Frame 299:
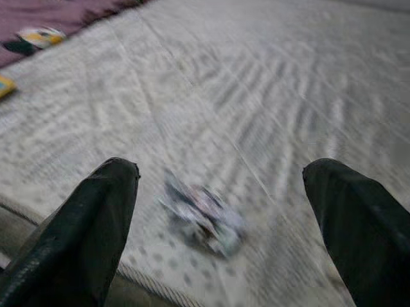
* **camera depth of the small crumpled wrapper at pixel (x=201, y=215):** 27 cm
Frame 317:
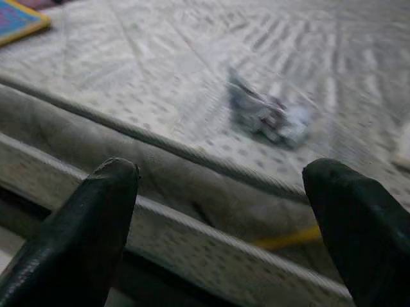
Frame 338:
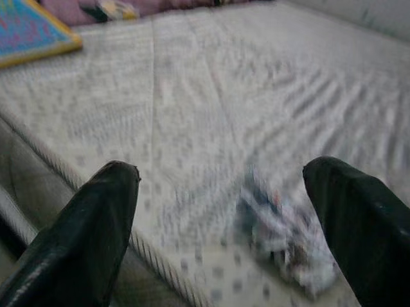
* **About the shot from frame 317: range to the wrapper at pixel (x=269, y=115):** 25 cm
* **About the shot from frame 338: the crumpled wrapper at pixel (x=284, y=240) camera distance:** 19 cm
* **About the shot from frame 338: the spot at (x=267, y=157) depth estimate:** 31 cm
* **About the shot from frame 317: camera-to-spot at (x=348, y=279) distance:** 8 cm
